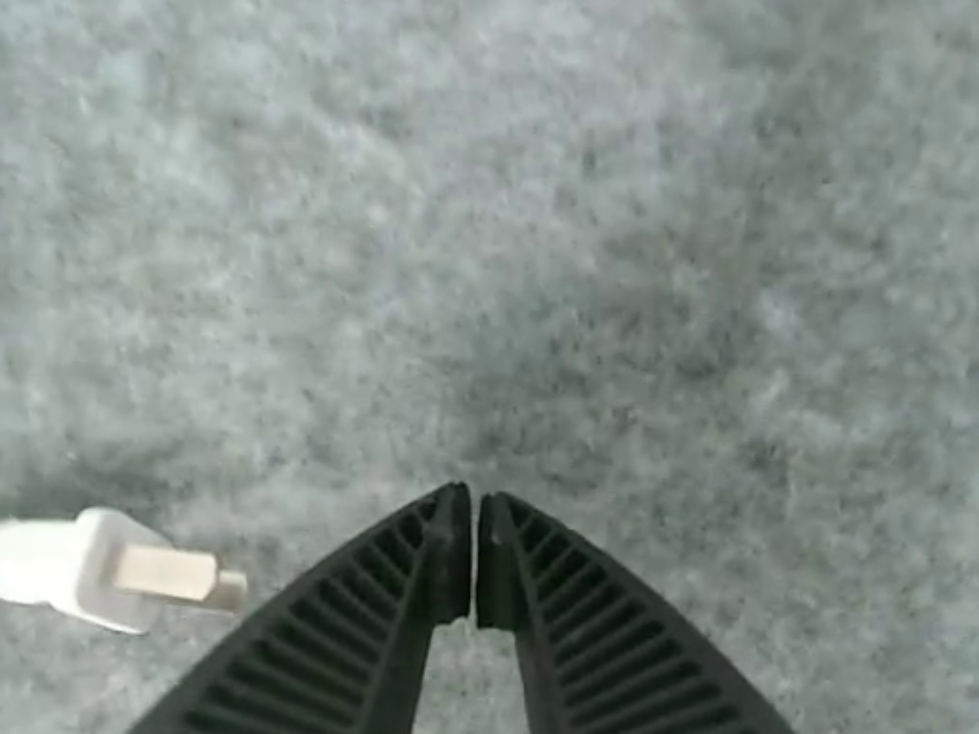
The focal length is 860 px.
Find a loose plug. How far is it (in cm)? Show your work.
Pixel: (94, 570)
Opposite edges: (65, 614), (90, 508)
Size in pixels = √((90 − 65)² + (614 − 508)²) = 109 px
Real size ≈ 1.5 cm
Distance = focal length × real size ÷ size in pixels = 860 × 1.5 ÷ 109 = 11.8 cm
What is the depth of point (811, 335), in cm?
13.8
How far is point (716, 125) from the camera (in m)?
0.136
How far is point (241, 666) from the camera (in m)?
0.090
